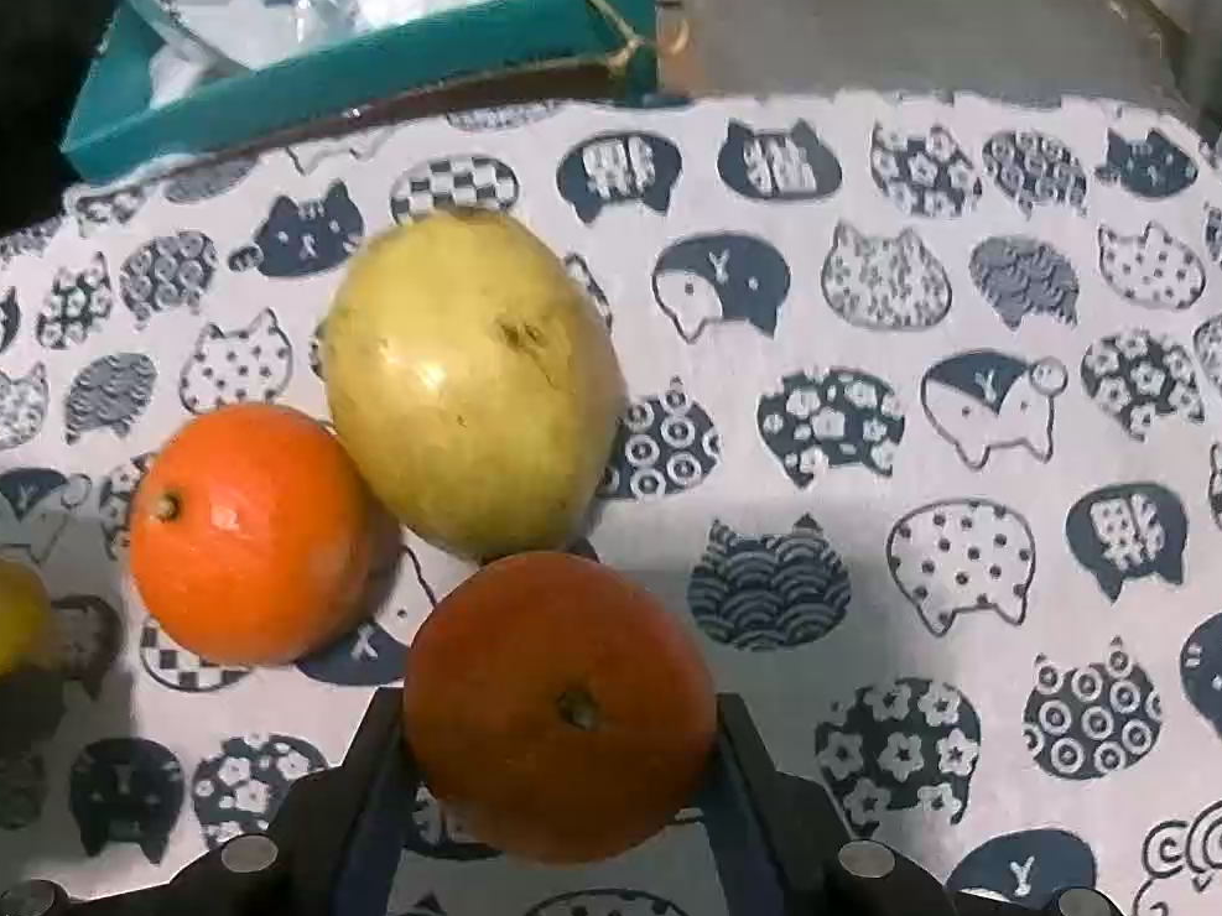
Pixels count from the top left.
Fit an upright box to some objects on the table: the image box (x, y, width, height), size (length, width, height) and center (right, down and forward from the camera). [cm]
1. yellow pomelo: [319, 212, 306, 348], [6.2, 5.9, 6.7], [-2.8, -0.9, 17.4] cm

